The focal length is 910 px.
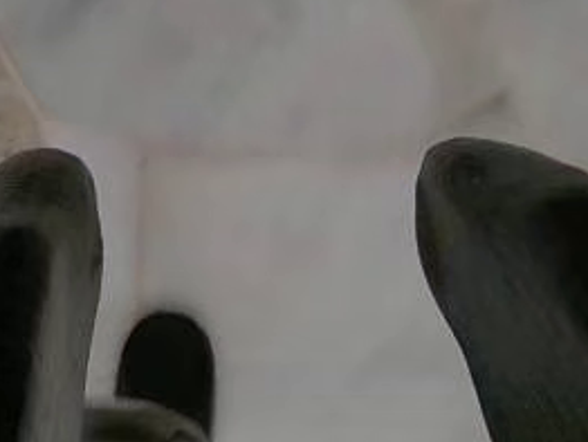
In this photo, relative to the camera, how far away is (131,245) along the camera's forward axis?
0.668 metres

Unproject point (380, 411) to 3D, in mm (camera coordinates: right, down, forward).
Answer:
(58, 134, 682)

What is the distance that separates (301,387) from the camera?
2.220ft

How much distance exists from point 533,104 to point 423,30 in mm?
99

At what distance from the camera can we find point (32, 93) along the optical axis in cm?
66.7

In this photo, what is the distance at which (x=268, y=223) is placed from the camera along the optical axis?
0.679m

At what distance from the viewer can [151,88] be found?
0.676m

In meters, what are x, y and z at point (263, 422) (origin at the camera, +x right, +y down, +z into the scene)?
(-0.024, 0.143, 0.673)

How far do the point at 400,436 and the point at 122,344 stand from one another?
0.684 feet

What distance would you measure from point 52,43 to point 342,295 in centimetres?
28.7

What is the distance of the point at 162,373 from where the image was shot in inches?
25.22

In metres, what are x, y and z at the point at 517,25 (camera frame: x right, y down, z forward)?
(0.170, -0.151, 0.715)

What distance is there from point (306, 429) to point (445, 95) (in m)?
0.266

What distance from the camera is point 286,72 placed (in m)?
0.687

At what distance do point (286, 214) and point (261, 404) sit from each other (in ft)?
0.451

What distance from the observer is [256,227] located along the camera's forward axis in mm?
678

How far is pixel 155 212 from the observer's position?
67.1cm
